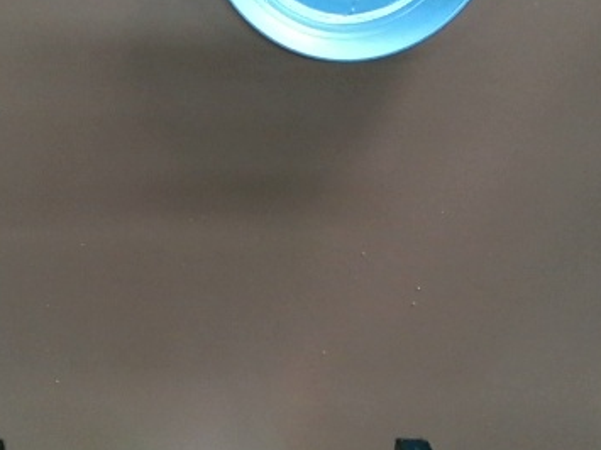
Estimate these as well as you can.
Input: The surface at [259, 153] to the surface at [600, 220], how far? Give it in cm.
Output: 28.8cm
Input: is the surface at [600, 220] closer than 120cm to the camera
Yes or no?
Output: yes
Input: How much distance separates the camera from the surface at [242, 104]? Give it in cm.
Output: 49.5cm
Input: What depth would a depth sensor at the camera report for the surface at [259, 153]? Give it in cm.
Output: 51.4cm
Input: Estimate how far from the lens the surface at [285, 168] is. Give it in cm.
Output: 52.2cm
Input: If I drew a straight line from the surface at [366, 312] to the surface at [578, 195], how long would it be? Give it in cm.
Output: 19.9cm
